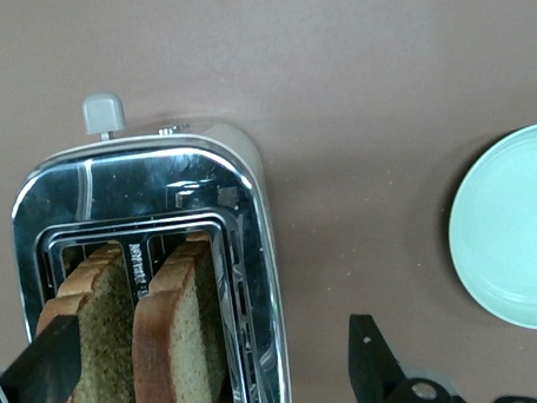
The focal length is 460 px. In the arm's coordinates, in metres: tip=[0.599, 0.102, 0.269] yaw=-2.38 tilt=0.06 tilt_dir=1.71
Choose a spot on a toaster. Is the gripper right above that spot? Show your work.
Toaster: at (143, 187)
Spot straight below the gripper: (234, 234)
Error right in the image ~ -0.051 m
Error up in the image ~ 0.029 m
Image right, in the arm's axes = (cos(yaw), sin(yaw)) = (cos(-2.38), sin(-2.38)) = (-0.724, -0.690)
Image up, in the arm's axes = (-sin(yaw), cos(yaw)) = (0.690, -0.724)
Move = error right * image right + error up * image up = -0.051 * (-0.724, -0.690) + 0.029 * (0.690, -0.724) = (0.057, 0.014) m
New position = tip + move = (0.599, 0.102) + (0.057, 0.014) = (0.656, 0.116) m
Distance to move = sqrt(0.057**2 + 0.014**2) = 0.059 m
Lined up (within 0.02 m)? 0.059 >= 0.02, so no
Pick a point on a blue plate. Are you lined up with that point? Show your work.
Blue plate: at (532, 233)
Spot straight below the gripper: (234, 234)
Error right in the image ~ 0.277 m
Error up in the image ~ -0.062 m
Image right, in the arm's axes = (cos(yaw), sin(yaw)) = (cos(-2.38), sin(-2.38)) = (-0.724, -0.690)
Image up, in the arm's axes = (-sin(yaw), cos(yaw)) = (0.690, -0.724)
Move = error right * image right + error up * image up = 0.277 * (-0.724, -0.690) + (-0.062) * (0.690, -0.724) = (-0.243, -0.146) m
New position = tip + move = (0.599, 0.102) + (-0.243, -0.146) = (0.356, -0.044) m
Distance to move = sqrt((-0.243)**2 + (-0.146)**2) = 0.283 m
Lined up (within 0.02 m)? 0.283 >= 0.02, so no
